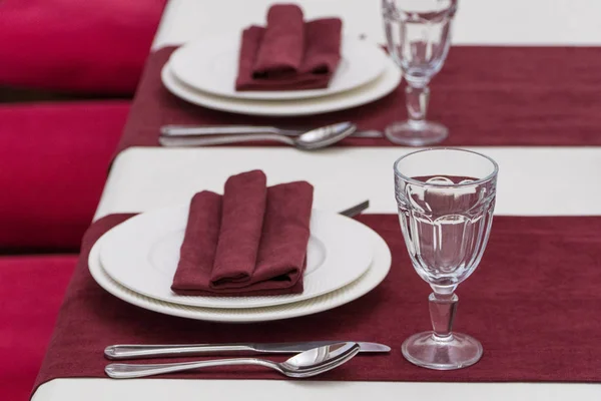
Q: Give an estimate of the overall length of the silver knife at x=224, y=349. Measure in centimetres.
A: 23 cm
Q: What's larger, the stacked white plate at x=157, y=260 or the silver spoon at x=286, y=368?
A: The stacked white plate
Q: dist the stacked white plate at x=157, y=260 to the white dinner plate at x=265, y=312? Measure in centimetres.
A: 14 cm
Q: How much is the distance from the silver spoon at x=286, y=368 to the water glass at x=445, y=241? Measure in centimetres.
A: 16 cm
